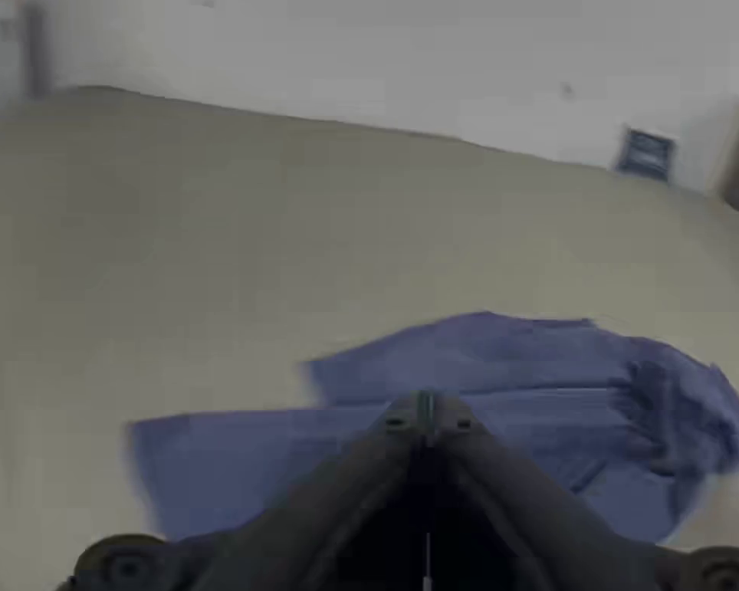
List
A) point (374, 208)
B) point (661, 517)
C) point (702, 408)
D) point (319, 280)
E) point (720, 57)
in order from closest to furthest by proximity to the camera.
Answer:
point (661, 517) < point (702, 408) < point (319, 280) < point (374, 208) < point (720, 57)

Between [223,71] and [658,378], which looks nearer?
[658,378]

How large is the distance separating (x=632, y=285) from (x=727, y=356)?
18.6 centimetres

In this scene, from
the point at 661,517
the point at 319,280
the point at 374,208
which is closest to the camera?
the point at 661,517

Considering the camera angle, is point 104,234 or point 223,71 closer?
point 104,234

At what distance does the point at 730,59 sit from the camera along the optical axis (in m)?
0.815

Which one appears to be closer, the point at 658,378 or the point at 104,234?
the point at 658,378

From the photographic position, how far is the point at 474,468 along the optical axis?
84 millimetres

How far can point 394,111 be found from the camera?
1.045 meters

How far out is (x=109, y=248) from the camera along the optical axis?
1.661ft

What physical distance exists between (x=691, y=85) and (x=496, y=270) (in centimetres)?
95.6

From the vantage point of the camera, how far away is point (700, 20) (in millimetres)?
770

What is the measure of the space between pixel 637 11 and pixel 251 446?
123.2cm

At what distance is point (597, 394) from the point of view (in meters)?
0.400

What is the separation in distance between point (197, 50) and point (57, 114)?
405mm

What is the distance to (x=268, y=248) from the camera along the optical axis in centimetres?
55.5

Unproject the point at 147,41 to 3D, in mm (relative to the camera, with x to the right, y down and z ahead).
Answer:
(-644, -658, 969)

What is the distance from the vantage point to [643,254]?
2.180 feet

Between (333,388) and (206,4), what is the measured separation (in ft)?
3.388

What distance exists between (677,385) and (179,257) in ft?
1.921

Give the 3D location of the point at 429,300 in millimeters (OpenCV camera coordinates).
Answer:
(71, 7, 516)

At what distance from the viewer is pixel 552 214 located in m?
0.744

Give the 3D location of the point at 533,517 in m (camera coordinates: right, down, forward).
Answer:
(0.026, 0.040, 0.067)
